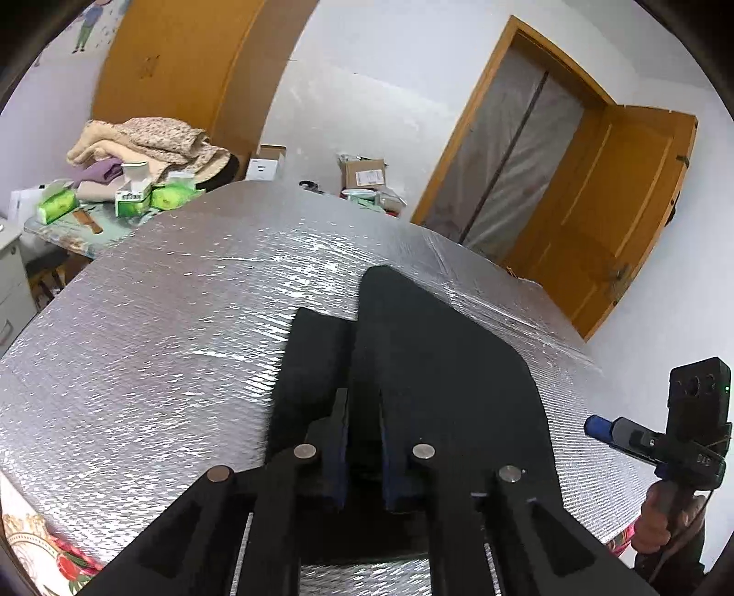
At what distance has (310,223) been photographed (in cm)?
43.8

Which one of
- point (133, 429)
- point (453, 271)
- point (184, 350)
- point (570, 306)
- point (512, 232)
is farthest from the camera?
point (512, 232)

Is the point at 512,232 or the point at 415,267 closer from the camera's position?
the point at 415,267

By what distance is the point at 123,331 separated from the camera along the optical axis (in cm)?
17.2

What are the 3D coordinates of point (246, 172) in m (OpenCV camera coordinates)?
(-0.610, -0.779, 1.226)

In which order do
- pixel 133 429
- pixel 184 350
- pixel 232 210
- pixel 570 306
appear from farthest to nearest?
pixel 570 306 → pixel 232 210 → pixel 184 350 → pixel 133 429

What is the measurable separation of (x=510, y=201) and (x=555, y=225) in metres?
0.391

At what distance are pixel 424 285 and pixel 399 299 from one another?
0.088 m

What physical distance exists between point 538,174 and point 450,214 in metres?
0.741

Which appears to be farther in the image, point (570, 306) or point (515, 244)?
point (515, 244)

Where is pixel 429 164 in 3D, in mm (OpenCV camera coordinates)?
(352, -837, 1302)

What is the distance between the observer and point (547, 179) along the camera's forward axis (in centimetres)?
147.3

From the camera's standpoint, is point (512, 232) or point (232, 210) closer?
point (232, 210)

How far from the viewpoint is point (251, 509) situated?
2.48 inches

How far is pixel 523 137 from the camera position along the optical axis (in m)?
1.324

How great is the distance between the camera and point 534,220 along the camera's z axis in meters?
1.603

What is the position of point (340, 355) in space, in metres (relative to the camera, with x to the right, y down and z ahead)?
(-0.019, 0.029, 0.235)

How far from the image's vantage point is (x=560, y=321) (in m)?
0.567

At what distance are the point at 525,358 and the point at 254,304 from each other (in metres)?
0.362

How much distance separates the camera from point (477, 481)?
66mm

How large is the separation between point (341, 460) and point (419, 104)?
1561 mm

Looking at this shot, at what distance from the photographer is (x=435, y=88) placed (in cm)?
102.8

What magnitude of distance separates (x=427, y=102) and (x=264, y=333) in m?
1.473
